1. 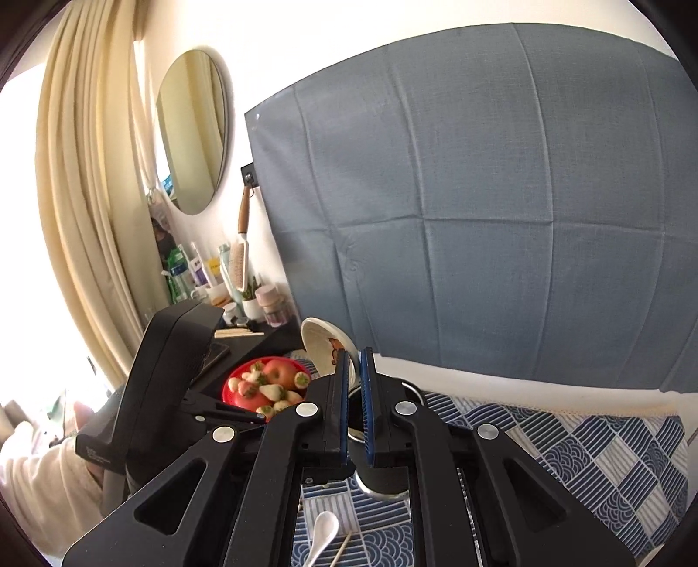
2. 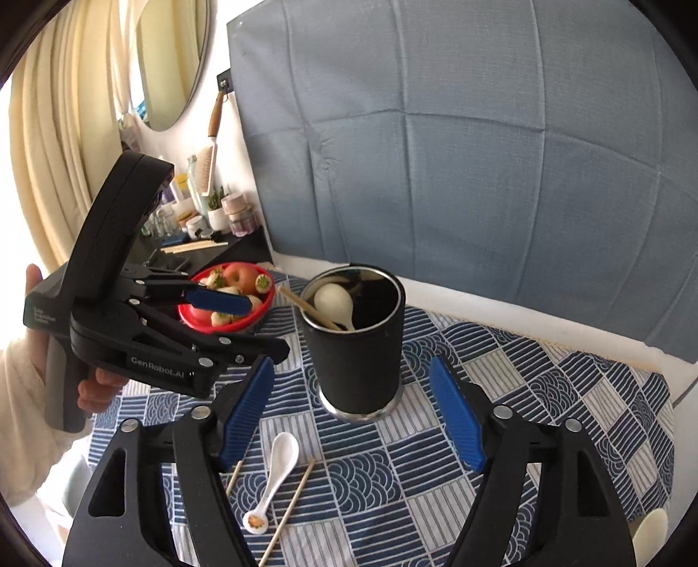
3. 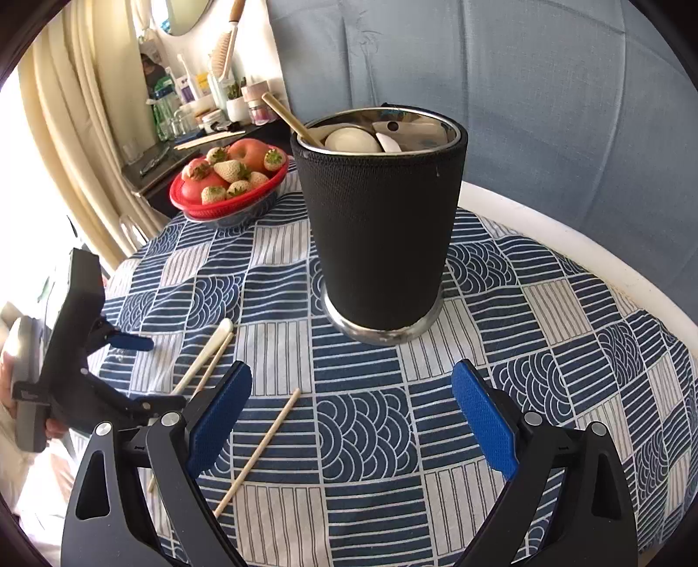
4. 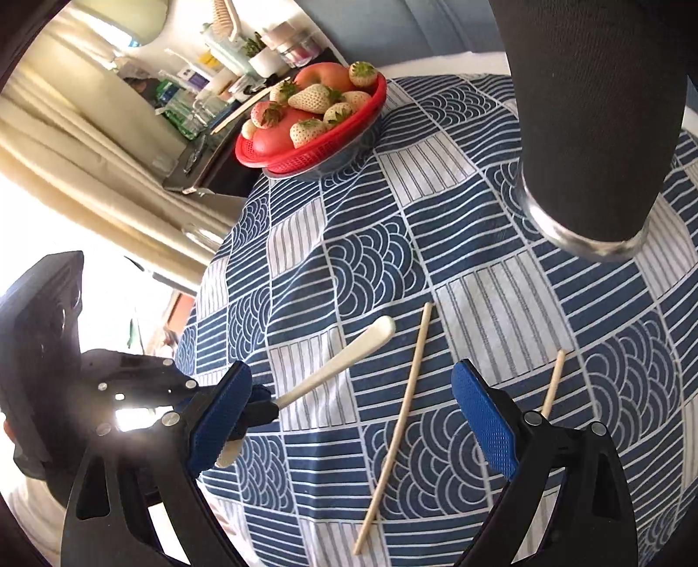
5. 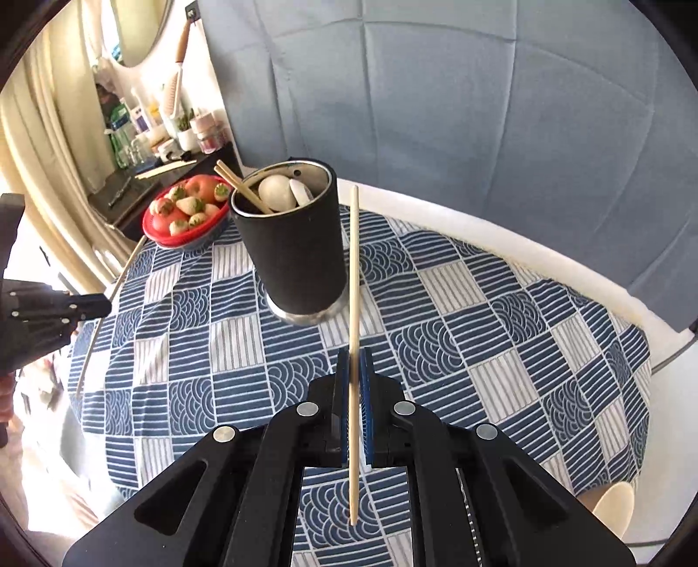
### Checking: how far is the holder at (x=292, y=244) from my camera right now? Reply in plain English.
The camera is 23.1 cm from the holder at (x=292, y=244).

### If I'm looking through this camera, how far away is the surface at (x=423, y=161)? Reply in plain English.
The surface at (x=423, y=161) sits about 38.2 cm away.

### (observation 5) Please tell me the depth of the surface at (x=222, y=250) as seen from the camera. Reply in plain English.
I'd say 41.1 cm.

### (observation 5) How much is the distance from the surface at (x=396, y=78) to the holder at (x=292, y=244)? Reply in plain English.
It's about 29.1 cm.

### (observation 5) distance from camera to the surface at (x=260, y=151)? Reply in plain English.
The surface at (x=260, y=151) sits about 54.1 cm away.

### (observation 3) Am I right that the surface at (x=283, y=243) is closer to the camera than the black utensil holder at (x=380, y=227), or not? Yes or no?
No.

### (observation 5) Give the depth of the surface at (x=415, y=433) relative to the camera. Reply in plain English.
That's 6.4 cm.

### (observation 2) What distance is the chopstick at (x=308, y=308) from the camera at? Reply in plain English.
24.9 cm.

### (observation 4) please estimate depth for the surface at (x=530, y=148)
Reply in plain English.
11.4 cm.

